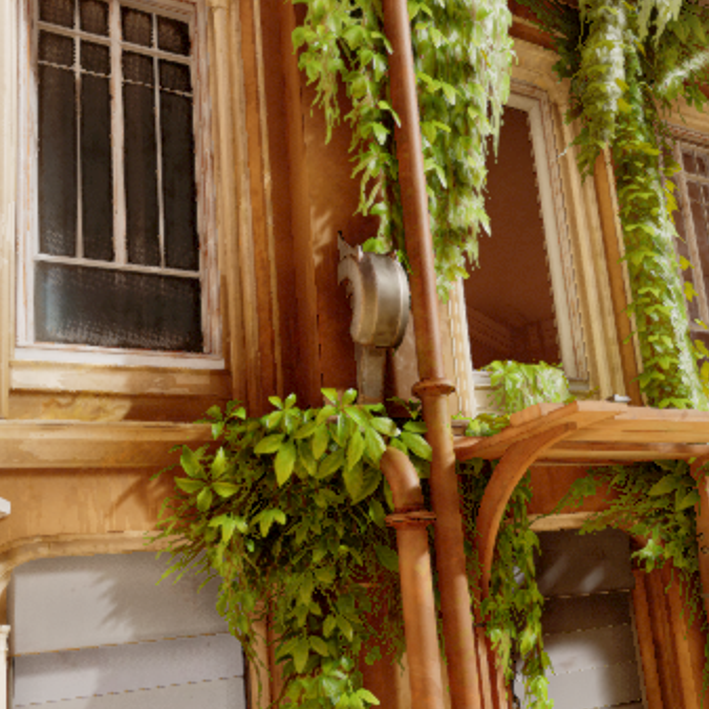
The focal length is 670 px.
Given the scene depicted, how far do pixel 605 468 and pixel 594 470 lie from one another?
11 cm

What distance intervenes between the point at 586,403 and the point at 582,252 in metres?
2.98

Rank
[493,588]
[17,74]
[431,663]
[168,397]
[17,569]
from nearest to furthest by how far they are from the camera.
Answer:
[431,663], [17,569], [493,588], [168,397], [17,74]

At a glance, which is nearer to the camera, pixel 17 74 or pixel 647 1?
pixel 17 74

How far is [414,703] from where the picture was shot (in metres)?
3.05

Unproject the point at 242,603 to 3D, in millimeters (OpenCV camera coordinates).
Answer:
(-592, 1324, 3393)

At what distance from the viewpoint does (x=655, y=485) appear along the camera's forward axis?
4.81m

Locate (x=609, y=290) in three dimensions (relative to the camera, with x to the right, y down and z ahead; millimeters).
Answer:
(2109, -482, 5635)

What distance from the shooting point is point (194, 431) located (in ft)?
11.9

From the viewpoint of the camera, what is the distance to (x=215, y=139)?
4.85 m

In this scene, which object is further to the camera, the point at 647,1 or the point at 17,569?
the point at 647,1

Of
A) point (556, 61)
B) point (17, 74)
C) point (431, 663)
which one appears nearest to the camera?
point (431, 663)

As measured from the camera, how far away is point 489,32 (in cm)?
527

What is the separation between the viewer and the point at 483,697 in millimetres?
3611

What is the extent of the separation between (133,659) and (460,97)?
13.8 feet

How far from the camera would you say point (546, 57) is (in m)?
6.23

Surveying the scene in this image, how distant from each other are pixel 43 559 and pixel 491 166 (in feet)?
22.5

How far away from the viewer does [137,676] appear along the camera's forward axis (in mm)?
3428

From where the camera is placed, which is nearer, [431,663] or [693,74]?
[431,663]

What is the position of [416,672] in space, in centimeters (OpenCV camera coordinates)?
(31, 157, 308)

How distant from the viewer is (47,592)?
11.0 feet

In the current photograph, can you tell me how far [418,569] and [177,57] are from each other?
3.94 m

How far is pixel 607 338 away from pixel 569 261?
753mm
